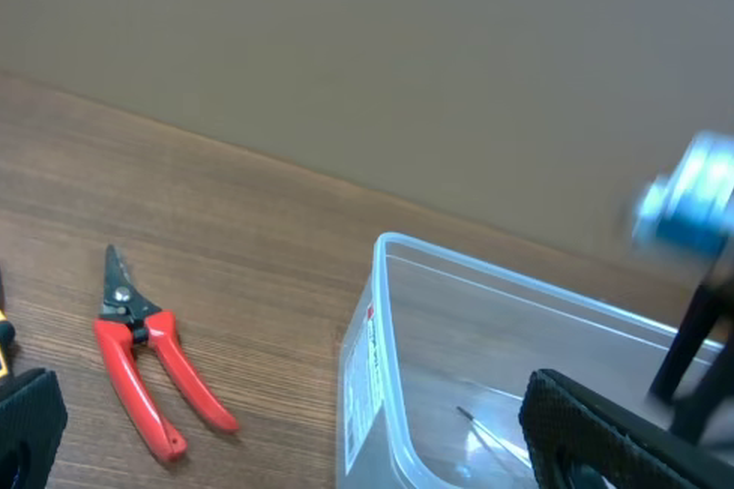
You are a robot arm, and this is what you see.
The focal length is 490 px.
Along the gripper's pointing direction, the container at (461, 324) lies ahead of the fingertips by 0.210 m.
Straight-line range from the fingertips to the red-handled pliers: 0.238 m.
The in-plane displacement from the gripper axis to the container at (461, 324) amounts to 0.118 m right and 0.149 m down.
